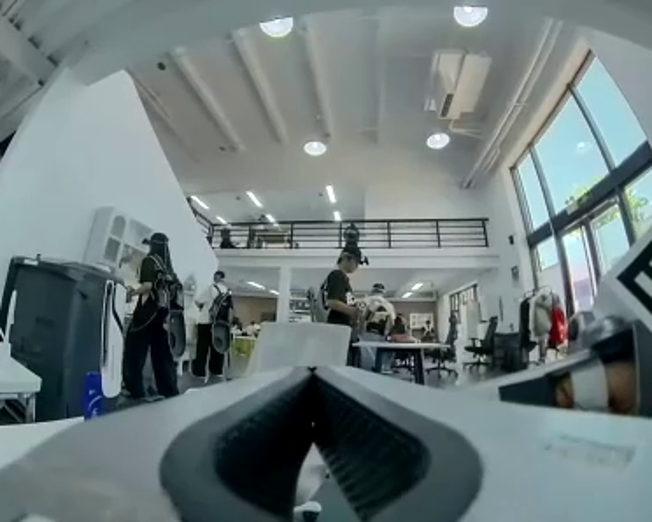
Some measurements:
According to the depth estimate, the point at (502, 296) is five hundred thirty-five centimetres from the camera.
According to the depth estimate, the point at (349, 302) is two hundred twenty-six centimetres from the camera.
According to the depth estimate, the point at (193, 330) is three hundred sixty-seven centimetres from the camera.
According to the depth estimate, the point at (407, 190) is six hundred thirty-two centimetres from the camera.
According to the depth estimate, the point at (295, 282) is six hundred fifty-three centimetres from the camera.
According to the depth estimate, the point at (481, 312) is five hundred eighty-seven centimetres from the camera.
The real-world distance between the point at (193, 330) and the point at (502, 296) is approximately six hundred nine centimetres.
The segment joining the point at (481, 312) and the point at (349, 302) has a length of five hundred nine centimetres.
